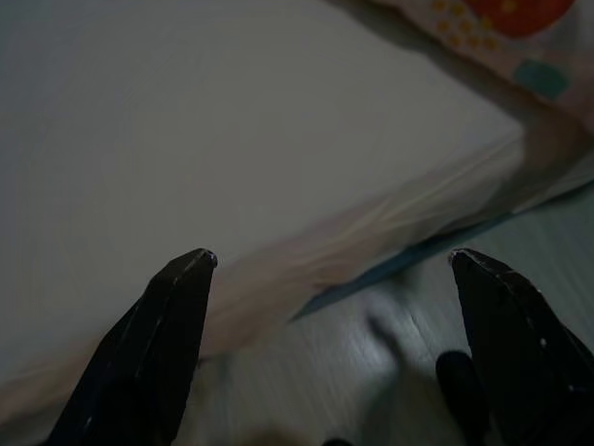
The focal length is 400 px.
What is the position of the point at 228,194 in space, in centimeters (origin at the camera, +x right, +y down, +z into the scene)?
(-5.6, -2.3, 32.7)

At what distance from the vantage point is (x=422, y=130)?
0.329 metres

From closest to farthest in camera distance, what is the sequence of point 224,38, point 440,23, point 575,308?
1. point 440,23
2. point 224,38
3. point 575,308

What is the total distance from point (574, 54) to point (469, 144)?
0.092m

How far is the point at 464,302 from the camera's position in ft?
0.346

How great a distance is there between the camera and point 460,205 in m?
0.380

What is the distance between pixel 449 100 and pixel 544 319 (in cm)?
29.7

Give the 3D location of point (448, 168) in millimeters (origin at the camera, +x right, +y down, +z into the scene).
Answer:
(126, -45, 327)

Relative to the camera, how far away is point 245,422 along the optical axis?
68.6 cm

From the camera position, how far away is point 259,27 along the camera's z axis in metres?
0.368

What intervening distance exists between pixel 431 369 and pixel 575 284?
0.300 m

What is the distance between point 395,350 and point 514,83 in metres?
0.510

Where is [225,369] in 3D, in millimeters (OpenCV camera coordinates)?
(-127, 262, 709)

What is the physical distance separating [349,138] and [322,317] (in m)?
0.459

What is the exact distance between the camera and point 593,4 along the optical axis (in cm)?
24.3

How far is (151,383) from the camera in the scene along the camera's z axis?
72mm

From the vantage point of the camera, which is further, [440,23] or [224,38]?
[224,38]

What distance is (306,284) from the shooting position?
0.374m

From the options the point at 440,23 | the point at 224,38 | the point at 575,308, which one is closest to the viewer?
the point at 440,23

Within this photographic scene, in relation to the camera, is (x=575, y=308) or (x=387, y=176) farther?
(x=575, y=308)

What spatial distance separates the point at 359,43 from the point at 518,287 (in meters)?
0.323

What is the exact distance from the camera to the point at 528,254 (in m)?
0.711

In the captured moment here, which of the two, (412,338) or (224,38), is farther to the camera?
(412,338)
